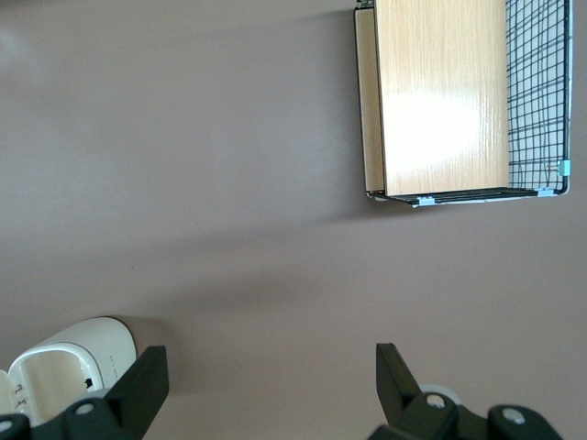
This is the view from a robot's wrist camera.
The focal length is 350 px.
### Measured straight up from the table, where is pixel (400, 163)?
Its height is 6.2 inches.

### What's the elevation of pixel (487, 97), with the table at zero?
Its height is 6.2 inches.

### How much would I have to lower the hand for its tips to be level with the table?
The tips are 17.9 inches up.

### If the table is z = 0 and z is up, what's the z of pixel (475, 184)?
It's 6.2 inches up.

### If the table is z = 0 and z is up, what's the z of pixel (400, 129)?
It's 6.2 inches up.

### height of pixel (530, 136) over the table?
It's 7.7 inches up.

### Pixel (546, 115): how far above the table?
Its height is 8.6 inches.

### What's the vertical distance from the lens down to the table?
It's 23.7 inches up.

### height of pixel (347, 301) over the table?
It's 0.0 inches up.

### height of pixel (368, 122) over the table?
Its height is 0.7 inches.

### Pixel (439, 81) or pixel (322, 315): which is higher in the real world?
It's pixel (439, 81).

